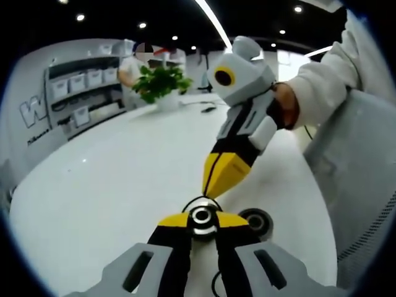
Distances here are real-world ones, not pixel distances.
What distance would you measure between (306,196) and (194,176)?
0.595 feet

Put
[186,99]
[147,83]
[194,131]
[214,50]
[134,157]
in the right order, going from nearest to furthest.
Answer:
1. [134,157]
2. [194,131]
3. [147,83]
4. [186,99]
5. [214,50]

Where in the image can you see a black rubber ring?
[191, 204]

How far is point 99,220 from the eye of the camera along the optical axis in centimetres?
12.9

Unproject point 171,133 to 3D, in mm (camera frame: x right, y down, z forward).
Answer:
(-87, -53, 388)

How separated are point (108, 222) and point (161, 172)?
12.8 centimetres

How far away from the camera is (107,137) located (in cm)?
45.4

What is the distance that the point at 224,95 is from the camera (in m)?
0.165

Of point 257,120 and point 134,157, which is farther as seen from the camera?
point 134,157

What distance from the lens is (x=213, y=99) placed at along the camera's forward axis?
1021 millimetres

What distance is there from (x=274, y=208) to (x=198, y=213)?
96 mm

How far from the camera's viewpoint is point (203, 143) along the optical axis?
313 mm

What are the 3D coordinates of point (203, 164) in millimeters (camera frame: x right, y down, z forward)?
(5, 23, 239)

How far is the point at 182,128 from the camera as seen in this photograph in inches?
16.69

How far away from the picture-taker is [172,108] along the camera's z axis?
0.751m

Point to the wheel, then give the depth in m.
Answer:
(203, 216), 0.124 m

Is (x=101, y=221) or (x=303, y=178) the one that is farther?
(x=303, y=178)

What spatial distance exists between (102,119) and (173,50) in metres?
3.175

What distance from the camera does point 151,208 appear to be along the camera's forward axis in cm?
15.6
